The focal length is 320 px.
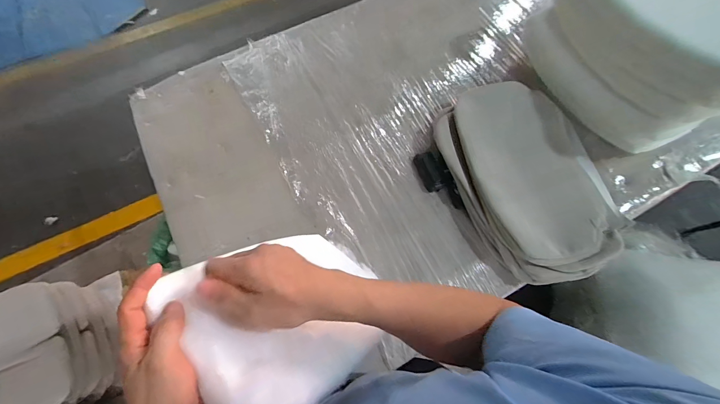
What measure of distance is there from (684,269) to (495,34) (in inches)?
36.81

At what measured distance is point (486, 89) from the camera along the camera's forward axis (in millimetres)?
904

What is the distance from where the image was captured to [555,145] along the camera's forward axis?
2.611ft

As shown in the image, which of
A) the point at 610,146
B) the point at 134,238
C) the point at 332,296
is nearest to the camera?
the point at 332,296

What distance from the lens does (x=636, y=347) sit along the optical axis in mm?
1025

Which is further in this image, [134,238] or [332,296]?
[134,238]

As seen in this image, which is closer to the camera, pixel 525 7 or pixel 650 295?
pixel 650 295

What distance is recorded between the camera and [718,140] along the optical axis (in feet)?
2.667

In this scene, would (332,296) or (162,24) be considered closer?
(332,296)

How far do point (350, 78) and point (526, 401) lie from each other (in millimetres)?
903

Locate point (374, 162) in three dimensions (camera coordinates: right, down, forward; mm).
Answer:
(38, -103, 832)

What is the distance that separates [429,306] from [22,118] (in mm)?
2766

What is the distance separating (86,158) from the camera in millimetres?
1827

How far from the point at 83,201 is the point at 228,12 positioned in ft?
4.931

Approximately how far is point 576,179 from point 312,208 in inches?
25.95

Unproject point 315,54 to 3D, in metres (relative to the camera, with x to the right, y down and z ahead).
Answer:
(-0.139, -0.457, 0.984)

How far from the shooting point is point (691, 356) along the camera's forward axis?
37.71 inches

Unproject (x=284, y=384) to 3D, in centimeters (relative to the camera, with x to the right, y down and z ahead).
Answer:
(-7.3, 17.7, 30.9)

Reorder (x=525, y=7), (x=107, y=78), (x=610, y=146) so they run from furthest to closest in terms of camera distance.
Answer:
(x=107, y=78), (x=525, y=7), (x=610, y=146)

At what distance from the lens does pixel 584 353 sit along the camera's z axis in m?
0.266

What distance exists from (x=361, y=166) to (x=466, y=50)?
21.41 inches

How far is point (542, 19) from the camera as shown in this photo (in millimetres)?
856

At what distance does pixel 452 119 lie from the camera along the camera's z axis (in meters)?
0.822
